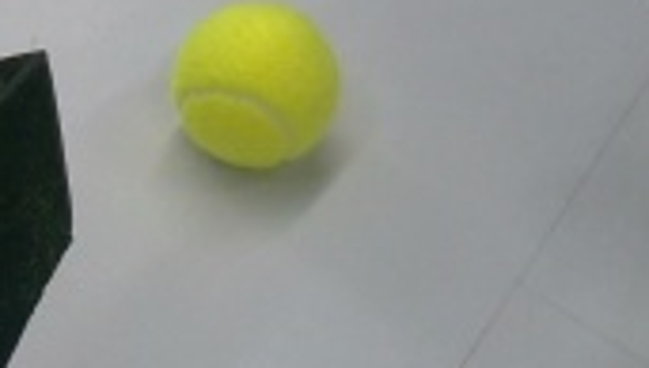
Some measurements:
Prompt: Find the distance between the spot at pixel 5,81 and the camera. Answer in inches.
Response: Depth: 3.7 in.

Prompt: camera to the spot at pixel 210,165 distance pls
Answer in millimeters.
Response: I'd say 348 mm.

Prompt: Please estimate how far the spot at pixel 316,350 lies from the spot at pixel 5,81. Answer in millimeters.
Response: About 217 mm apart.

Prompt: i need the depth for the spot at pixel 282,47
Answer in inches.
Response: Estimated at 12.1 in.

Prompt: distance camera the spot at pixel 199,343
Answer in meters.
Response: I'd estimate 0.293 m.

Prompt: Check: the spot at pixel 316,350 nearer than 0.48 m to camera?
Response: yes

